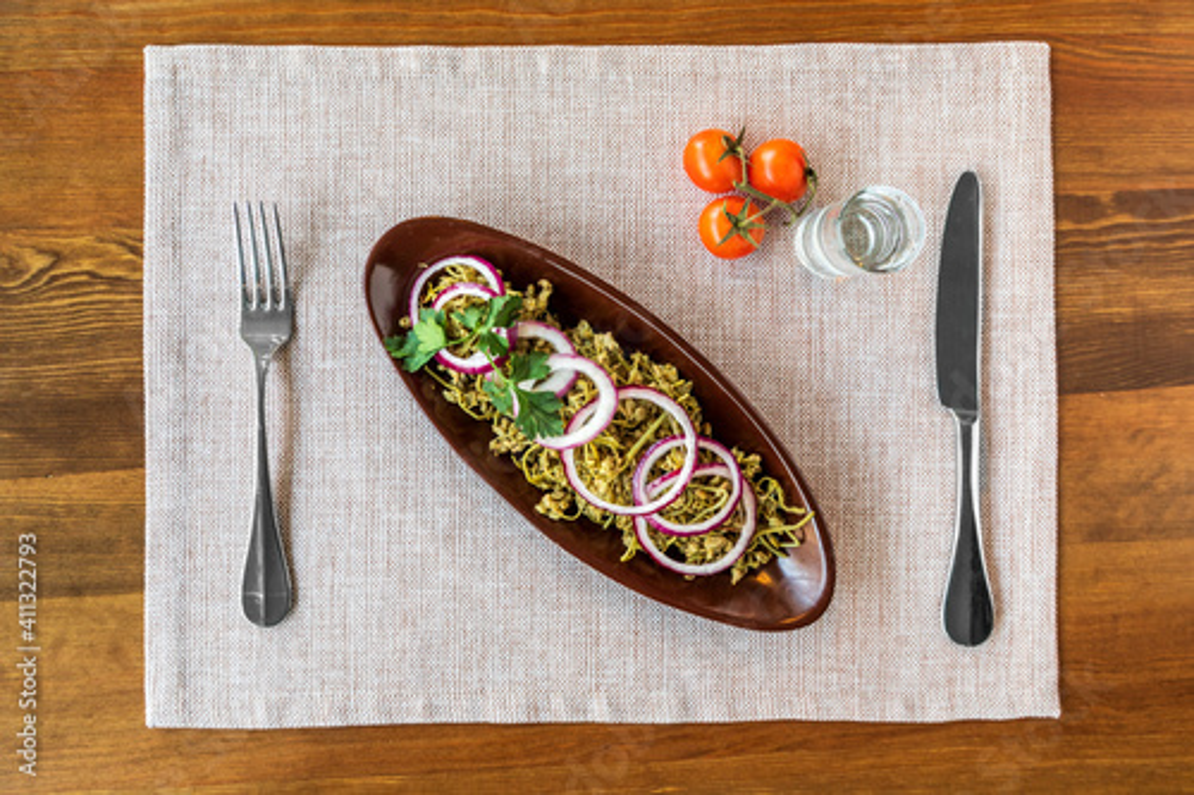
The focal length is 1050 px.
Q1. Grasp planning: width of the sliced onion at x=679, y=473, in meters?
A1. roughly 0.060 m

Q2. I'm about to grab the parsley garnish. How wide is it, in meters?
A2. roughly 0.044 m

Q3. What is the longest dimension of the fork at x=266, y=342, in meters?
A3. roughly 0.210 m

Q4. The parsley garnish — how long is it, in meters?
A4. roughly 0.081 m

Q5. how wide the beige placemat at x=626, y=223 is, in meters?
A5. roughly 0.458 m

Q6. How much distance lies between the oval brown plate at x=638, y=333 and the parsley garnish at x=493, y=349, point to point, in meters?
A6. roughly 0.072 m

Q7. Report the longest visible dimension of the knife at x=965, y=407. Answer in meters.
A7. roughly 0.235 m

